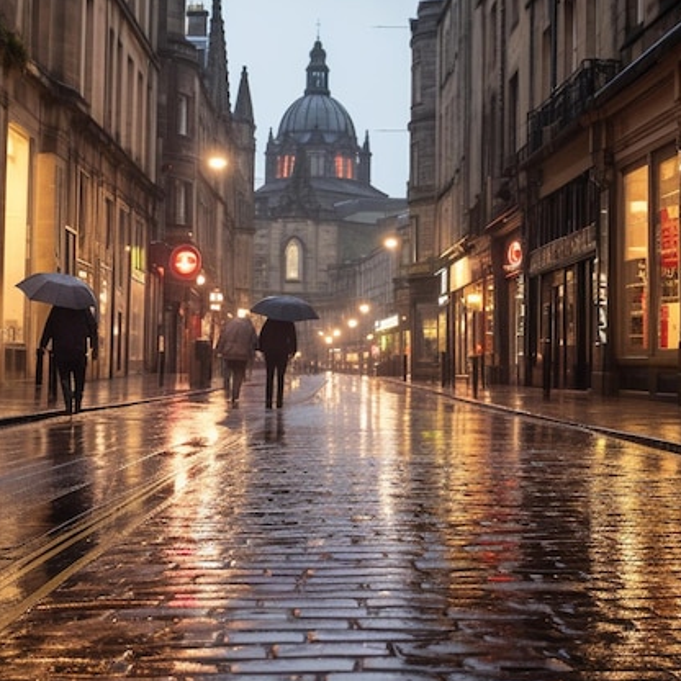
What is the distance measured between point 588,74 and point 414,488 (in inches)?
791

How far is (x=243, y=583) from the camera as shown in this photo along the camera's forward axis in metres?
5.28

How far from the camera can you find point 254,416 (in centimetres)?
1902

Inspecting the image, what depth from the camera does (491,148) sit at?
1657 inches

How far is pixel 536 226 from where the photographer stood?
34.2 metres

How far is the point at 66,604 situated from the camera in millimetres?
4777

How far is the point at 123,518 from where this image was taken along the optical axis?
7.21 metres

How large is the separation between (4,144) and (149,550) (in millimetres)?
20813

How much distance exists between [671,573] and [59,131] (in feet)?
87.4

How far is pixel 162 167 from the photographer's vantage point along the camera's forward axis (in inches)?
2197

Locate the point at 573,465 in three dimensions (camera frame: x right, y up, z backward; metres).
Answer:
(2.06, -1.11, -10.96)

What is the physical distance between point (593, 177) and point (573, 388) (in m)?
5.72

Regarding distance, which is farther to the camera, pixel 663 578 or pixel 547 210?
pixel 547 210

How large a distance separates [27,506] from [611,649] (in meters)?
4.44

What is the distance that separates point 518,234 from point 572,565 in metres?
31.8

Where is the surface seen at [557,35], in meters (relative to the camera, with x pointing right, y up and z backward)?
(5.52, 7.77, -31.13)

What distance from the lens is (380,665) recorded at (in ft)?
12.9

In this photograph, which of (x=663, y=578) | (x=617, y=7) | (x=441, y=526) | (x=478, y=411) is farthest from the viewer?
(x=617, y=7)

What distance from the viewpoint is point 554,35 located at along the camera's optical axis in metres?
31.3

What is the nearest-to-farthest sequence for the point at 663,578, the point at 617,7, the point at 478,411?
the point at 663,578
the point at 478,411
the point at 617,7

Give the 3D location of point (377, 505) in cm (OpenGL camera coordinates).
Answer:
(24, -107, -803)

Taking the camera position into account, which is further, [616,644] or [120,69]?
[120,69]

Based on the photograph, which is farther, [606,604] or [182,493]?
[182,493]
